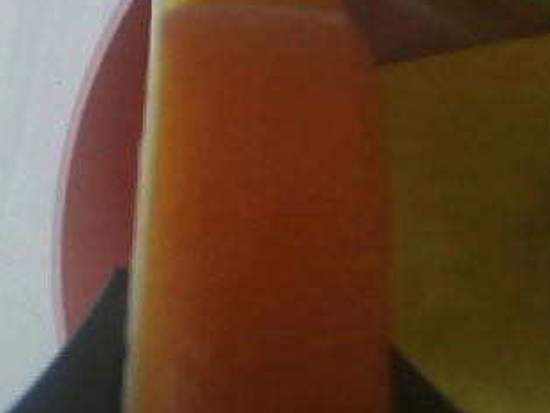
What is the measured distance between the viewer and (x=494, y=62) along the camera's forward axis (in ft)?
0.511

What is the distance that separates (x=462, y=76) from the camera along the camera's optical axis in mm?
158

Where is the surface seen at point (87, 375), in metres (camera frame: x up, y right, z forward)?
(-0.016, -0.018, 0.088)

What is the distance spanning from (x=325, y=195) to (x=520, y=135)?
0.095 metres

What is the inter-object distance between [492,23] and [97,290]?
0.112 m

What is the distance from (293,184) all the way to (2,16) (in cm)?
20.1

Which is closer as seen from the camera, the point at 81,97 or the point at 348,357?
the point at 348,357

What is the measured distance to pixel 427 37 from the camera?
165 mm

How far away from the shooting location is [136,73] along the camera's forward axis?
200mm

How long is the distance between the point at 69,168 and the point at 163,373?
142mm

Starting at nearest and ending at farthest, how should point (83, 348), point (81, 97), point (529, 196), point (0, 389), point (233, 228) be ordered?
point (233, 228) < point (83, 348) < point (529, 196) < point (81, 97) < point (0, 389)

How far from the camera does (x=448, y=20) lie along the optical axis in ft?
0.531

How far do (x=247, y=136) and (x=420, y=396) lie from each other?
0.118ft

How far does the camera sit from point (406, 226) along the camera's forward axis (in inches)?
6.49

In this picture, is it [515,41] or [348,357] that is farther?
[515,41]

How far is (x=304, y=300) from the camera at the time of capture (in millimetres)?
66

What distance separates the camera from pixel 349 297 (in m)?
0.068

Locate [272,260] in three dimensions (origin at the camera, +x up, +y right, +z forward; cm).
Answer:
(-0.4, 0.0, 6.6)

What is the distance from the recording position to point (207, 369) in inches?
2.57

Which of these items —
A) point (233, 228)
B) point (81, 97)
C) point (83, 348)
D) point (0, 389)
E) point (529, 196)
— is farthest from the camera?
point (0, 389)

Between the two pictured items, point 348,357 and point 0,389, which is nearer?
point 348,357

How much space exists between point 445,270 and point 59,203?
0.298 ft

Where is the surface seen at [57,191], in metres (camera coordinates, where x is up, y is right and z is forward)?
(0.003, -0.051, 0.204)
